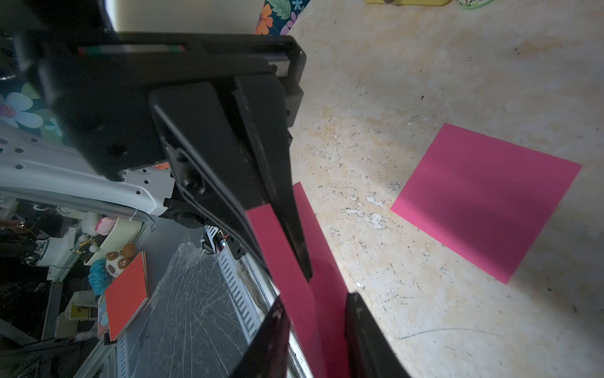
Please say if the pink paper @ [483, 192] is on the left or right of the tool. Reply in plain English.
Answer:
It's right for the pink paper @ [483, 192].
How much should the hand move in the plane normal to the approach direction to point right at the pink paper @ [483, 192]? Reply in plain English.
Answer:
Move the gripper 8.2 in to the right and 1.4 in down.
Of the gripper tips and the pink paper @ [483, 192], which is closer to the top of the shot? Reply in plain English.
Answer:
The pink paper @ [483, 192] is nearer the top of the shot than the gripper tips.
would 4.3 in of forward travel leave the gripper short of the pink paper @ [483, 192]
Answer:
yep
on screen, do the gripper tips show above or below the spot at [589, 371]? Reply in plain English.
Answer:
The gripper tips appear above the spot at [589, 371] in the picture.
